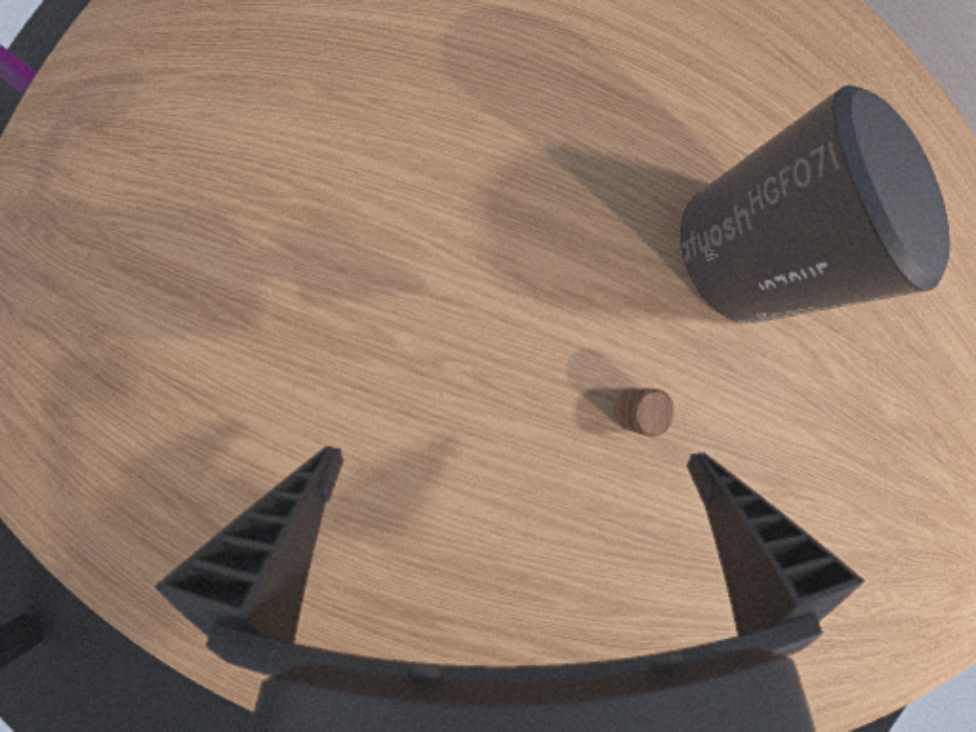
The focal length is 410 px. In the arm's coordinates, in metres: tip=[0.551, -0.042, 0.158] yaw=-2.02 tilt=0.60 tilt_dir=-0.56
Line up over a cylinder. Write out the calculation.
Cylinder: pixel (645, 410)
Going straight down, the gripper lands at: (494, 428)
Gap right in the image ≈ 0.057 m
Gap up in the image ≈ 0.010 m
Image right, in the arm's axes = (cos(yaw), sin(yaw)) = (cos(-2.02), sin(-2.02)) = (-0.434, -0.901)
Image up, in the arm's axes = (-sin(yaw), cos(yaw)) = (0.901, -0.434)
Move = gap right · image right + gap up · image up = 0.057 · (-0.434, -0.901) + 0.010 · (0.901, -0.434) = (-0.016, -0.056) m
New position = tip + move = (0.551, -0.042) + (-0.016, -0.056) = (0.535, -0.098) m
Length of the move = √((-0.016)² + (-0.056)²) = 0.058 m
Lined up already (within 0.02 m)? 0.058 ≥ 0.02, so no
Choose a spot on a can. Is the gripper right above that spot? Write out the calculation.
Can: pixel (820, 216)
Going straight down, the gripper lands at: (494, 428)
Gap right in the image ≈ 0.090 m
Gap up in the image ≈ 0.072 m
Image right, in the arm's axes = (cos(yaw), sin(yaw)) = (cos(-2.02), sin(-2.02)) = (-0.434, -0.901)
Image up, in the arm's axes = (-sin(yaw), cos(yaw)) = (0.901, -0.434)
Move = gap right · image right + gap up · image up = 0.090 · (-0.434, -0.901) + 0.072 · (0.901, -0.434) = (0.026, -0.112) m
New position = tip + move = (0.551, -0.042) + (0.026, -0.112) = (0.577, -0.154) m
Length of the move = √(0.026² + (-0.112)²) = 0.115 m
Lined up (within 0.02 m)? 0.115 ≥ 0.02, so no
